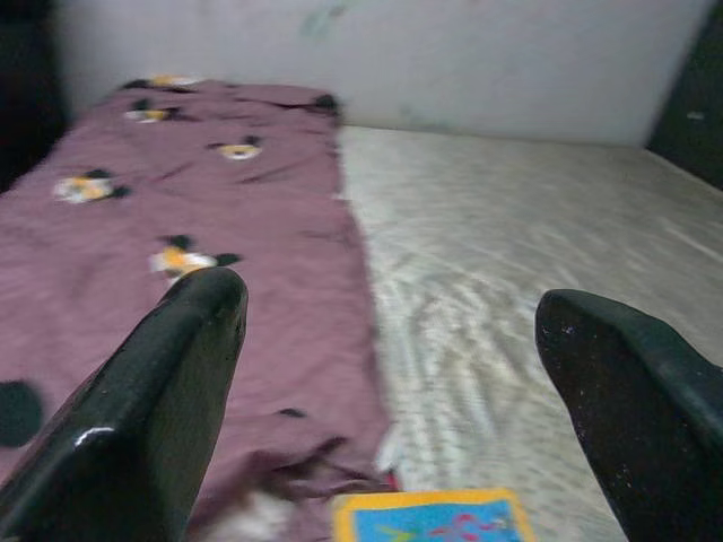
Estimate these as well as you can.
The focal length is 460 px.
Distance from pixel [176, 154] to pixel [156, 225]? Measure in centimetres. approximately 30.0 centimetres
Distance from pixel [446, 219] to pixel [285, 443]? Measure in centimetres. approximately 68.2 centimetres
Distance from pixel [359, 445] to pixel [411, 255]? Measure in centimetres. approximately 43.3 centimetres
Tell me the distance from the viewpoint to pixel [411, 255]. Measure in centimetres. approximately 83.9 centimetres
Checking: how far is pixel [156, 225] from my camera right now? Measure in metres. approximately 0.783 metres
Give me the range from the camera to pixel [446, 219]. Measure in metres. approximately 0.976 metres
